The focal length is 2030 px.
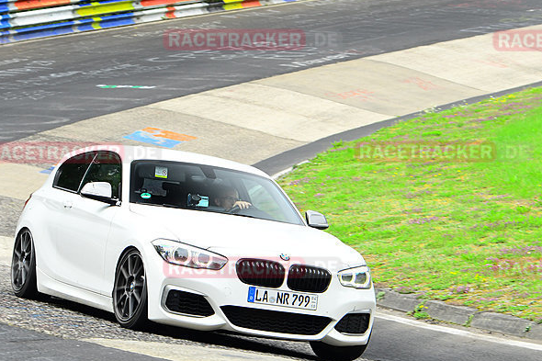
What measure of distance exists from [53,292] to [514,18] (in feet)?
137

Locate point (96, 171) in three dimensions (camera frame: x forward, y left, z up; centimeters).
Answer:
(1900, 163, 9)

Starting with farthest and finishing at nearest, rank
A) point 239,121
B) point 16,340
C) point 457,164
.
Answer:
point 239,121 → point 457,164 → point 16,340

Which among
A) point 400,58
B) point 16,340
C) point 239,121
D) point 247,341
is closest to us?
point 16,340

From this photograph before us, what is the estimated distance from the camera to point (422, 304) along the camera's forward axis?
2080 cm

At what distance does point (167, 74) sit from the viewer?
1869 inches

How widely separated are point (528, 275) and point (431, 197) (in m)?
8.10

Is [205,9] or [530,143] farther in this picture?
[205,9]

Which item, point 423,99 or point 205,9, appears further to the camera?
point 205,9

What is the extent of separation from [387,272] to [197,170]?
5.33m

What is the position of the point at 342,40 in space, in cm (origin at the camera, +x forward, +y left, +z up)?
(5451, -191, 374)

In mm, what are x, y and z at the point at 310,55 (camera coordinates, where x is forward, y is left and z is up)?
(52189, -1002, 3205)

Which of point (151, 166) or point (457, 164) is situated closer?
point (151, 166)

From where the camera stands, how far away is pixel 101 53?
51.0 m

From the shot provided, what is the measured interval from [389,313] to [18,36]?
34.6 meters

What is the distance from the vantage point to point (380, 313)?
2103cm

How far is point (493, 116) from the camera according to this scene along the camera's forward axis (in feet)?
131

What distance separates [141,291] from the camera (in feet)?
51.9

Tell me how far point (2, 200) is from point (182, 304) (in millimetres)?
15659

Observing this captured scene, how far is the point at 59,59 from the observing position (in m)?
49.8

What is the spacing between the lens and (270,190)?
18.9 meters

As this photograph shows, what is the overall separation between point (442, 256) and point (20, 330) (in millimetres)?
9354

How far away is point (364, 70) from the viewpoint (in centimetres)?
4901
